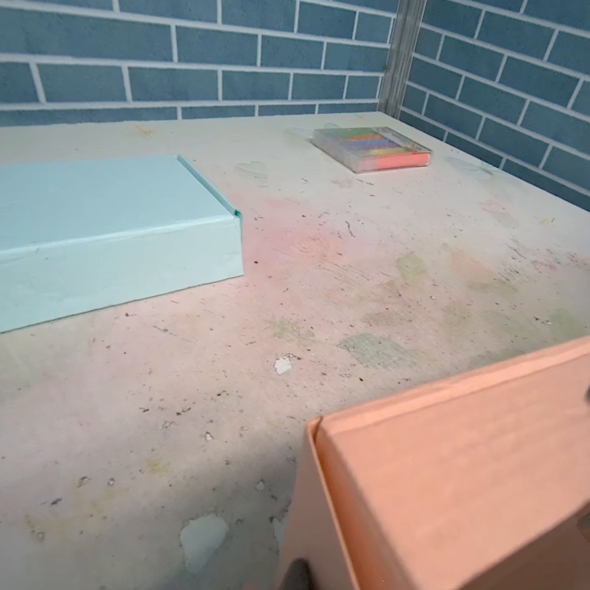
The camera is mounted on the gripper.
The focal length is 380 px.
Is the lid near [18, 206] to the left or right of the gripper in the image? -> Left
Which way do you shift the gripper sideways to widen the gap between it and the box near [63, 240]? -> Right
